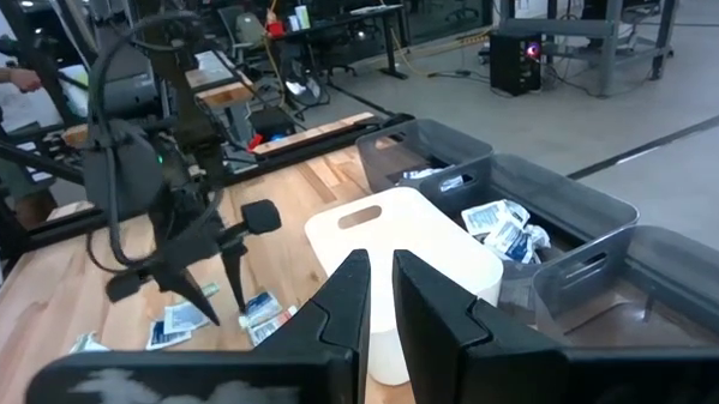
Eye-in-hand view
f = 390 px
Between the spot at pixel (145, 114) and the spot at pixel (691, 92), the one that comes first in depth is the spot at pixel (145, 114).
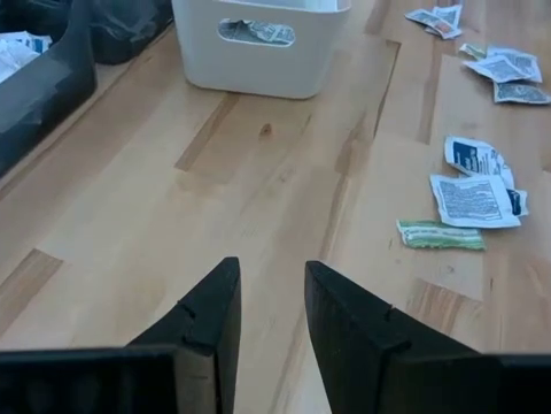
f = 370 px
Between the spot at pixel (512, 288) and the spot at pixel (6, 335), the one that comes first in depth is the spot at pixel (6, 335).
